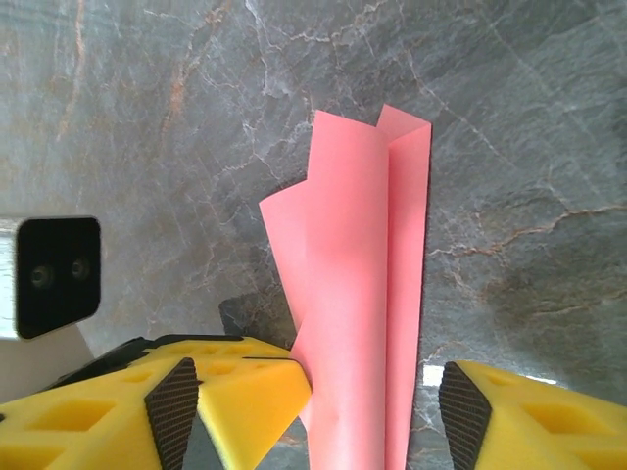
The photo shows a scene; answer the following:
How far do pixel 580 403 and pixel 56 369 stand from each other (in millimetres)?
160

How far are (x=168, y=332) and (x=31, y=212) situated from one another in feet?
0.911

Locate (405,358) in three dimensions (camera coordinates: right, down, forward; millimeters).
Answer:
(28, 41, 122)

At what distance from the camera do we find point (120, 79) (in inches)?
8.26

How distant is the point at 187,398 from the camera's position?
9.2 centimetres

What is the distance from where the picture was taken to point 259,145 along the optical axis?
148 millimetres

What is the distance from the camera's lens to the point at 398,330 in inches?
4.77

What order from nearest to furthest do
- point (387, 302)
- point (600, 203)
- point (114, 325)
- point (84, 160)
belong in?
point (600, 203)
point (387, 302)
point (84, 160)
point (114, 325)

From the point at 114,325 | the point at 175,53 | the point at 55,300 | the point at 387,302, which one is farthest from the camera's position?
the point at 114,325

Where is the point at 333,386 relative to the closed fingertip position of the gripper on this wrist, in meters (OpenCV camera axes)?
(0.005, 0.016, 0.033)

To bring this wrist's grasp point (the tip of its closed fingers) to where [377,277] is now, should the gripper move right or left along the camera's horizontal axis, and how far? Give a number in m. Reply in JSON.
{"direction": "right", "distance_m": 0.018}

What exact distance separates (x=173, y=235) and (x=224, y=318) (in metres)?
0.054

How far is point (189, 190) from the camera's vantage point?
187mm

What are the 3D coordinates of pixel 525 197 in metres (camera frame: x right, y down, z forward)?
(0.050, -0.008, 0.091)

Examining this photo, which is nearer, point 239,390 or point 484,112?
point 484,112

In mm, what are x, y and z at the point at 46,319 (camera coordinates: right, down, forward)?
(-98, 32, 138)

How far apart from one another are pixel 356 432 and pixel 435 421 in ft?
0.085

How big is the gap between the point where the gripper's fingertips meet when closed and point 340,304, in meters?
0.029

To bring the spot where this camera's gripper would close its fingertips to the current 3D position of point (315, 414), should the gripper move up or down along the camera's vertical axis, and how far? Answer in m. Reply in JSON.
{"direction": "down", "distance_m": 0.032}

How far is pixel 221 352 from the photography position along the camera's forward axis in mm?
152

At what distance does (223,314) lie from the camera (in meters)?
0.190

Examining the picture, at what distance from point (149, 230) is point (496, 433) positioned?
0.207 m

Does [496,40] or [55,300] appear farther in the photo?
[55,300]

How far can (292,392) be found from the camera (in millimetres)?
135

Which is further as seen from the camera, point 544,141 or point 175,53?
point 175,53

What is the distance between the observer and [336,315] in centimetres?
12.0

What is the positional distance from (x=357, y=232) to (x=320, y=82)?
0.051 m
